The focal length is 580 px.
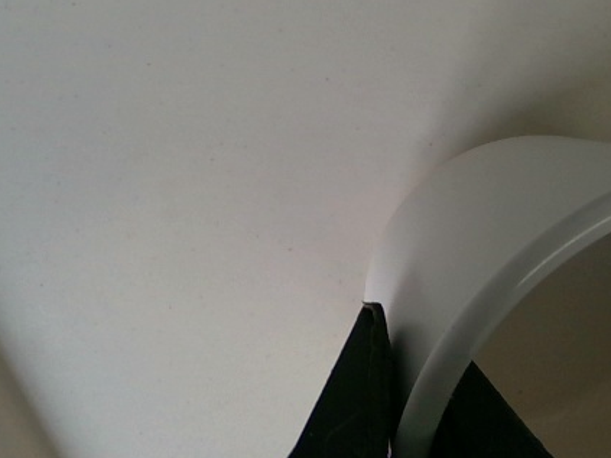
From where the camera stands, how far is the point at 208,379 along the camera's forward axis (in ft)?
0.568

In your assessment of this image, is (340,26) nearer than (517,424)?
No

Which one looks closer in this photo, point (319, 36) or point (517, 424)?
point (517, 424)

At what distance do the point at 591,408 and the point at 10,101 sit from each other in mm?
180

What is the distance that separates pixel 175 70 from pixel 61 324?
81 millimetres

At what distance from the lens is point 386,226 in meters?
0.161

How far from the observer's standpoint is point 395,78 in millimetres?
154

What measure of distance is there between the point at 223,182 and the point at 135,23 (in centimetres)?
4.9

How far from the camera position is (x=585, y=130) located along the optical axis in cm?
15.3

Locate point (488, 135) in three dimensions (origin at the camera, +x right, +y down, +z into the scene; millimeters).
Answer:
(50, -26, 155)

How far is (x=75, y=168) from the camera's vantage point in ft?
0.538

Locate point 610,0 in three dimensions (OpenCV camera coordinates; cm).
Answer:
(8.2, -6.1, 14.6)

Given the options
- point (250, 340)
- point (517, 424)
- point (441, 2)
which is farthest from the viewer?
point (250, 340)

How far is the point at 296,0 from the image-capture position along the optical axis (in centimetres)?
15.1

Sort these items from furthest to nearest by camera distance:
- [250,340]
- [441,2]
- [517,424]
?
[250,340] → [441,2] → [517,424]

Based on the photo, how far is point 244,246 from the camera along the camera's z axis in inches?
6.50

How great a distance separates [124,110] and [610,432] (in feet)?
0.506

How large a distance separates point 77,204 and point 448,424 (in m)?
0.129

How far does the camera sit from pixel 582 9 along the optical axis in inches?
5.79

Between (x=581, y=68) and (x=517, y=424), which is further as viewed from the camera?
(x=581, y=68)

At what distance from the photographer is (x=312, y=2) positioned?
151mm

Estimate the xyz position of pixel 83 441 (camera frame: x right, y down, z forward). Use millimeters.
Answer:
(-67, 64, 180)

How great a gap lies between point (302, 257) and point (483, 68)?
0.236ft
